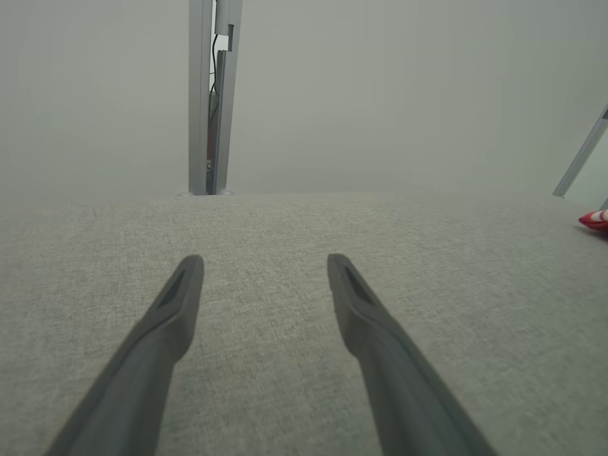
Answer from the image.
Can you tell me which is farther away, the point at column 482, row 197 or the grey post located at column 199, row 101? The grey post located at column 199, row 101, by depth.
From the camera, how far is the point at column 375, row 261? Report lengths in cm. Looks like 20.3 cm.
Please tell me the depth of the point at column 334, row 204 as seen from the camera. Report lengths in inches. Depth: 11.9 in.
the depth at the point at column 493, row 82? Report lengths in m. It's about 0.696 m away.
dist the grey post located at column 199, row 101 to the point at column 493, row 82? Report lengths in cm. It comes to 60.8 cm.
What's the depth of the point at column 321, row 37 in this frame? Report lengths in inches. Somewhere near 20.1 in.
